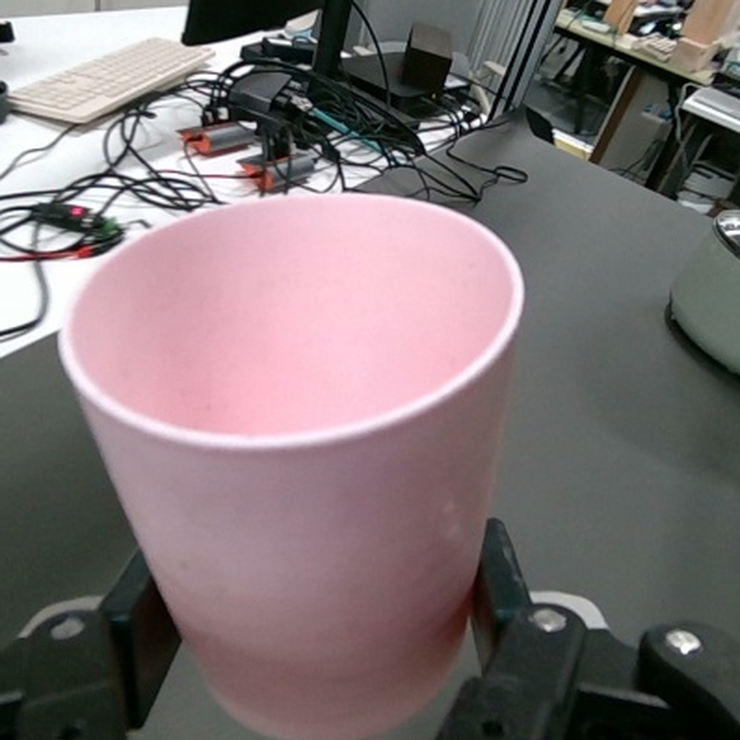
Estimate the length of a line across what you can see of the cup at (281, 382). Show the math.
Actual size ≈ 9.7 cm
Endpoints: (230, 711), (310, 198)
Apparent size = √((310 − 230)² + (711 − 198)²) = 519 px
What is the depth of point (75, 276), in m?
0.694
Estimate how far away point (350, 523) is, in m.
0.094
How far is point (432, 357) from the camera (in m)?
0.144
